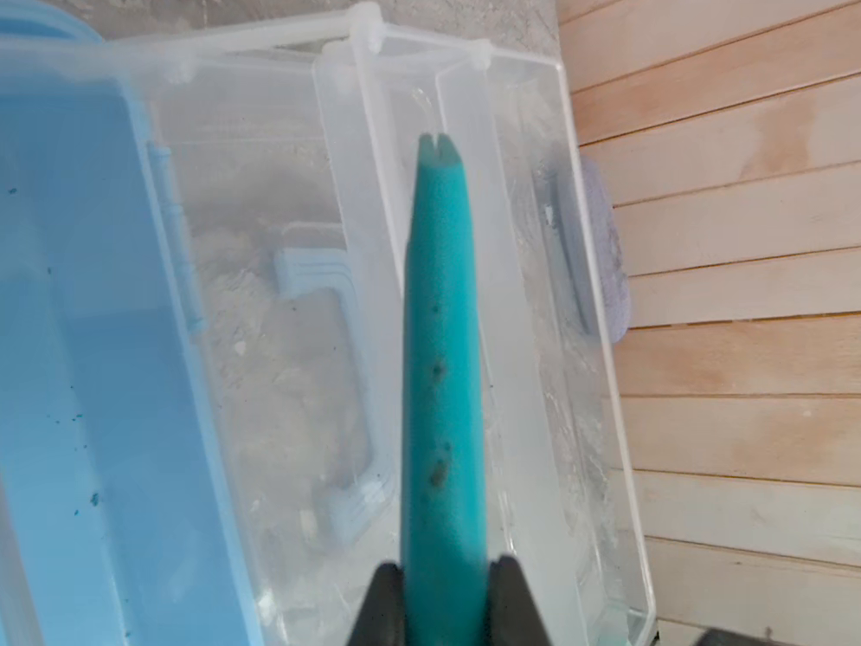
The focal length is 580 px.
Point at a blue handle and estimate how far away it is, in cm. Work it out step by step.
Pixel: (447, 568)
Edge pixels: (404, 449), (483, 450)
Span in the image = √((483 - 404)² + (450 - 449)²) = 79 px
Physical span ≈ 1.1 cm
Depth = focal length · physical span / span in the image = 580 · 1.1 / 79 = 8.1 cm
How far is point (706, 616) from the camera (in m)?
0.580
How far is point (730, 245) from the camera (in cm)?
54.9
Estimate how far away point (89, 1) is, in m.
0.220
